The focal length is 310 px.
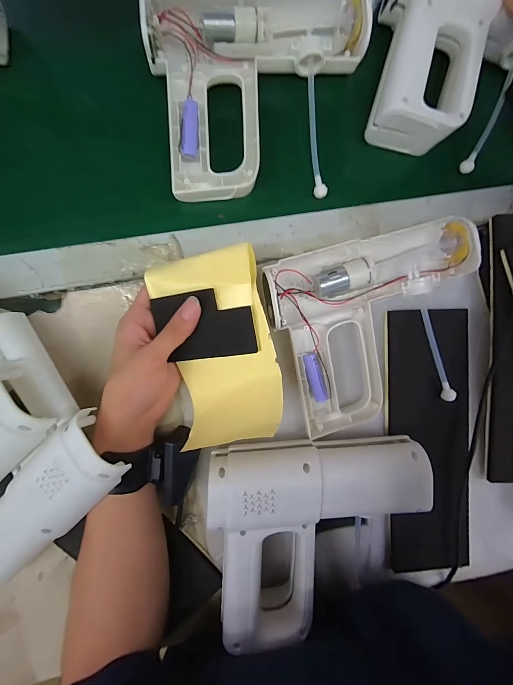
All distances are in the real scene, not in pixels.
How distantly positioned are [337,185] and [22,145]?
36.9 cm

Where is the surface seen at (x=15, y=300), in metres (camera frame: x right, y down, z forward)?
(-0.244, -0.042, 0.311)

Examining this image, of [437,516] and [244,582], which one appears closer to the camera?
[244,582]

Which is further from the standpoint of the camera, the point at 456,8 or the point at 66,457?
the point at 456,8

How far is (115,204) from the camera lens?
1.424 feet

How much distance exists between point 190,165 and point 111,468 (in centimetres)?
28.5

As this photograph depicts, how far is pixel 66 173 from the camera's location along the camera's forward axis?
38.1cm

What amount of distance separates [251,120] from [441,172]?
0.23 m

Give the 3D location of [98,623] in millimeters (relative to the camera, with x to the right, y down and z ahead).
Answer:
(-140, 248, 271)

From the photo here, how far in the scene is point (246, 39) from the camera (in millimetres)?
296

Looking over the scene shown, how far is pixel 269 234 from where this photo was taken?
0.33 metres

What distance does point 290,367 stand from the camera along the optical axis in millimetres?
318

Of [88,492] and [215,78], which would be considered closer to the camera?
[88,492]

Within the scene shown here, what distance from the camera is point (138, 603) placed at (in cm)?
28.9

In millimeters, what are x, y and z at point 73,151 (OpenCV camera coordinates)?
(-226, -236, 379)

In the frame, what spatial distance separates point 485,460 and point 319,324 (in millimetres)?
262

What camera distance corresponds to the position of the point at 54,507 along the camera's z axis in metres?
0.25

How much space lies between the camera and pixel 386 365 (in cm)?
34.9

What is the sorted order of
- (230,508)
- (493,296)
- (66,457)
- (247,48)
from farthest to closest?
(493,296) > (247,48) > (230,508) > (66,457)

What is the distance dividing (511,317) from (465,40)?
0.929 ft

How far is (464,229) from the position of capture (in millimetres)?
304

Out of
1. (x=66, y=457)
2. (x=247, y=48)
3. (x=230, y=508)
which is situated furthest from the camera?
(x=247, y=48)

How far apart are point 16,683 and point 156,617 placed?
7.21 inches
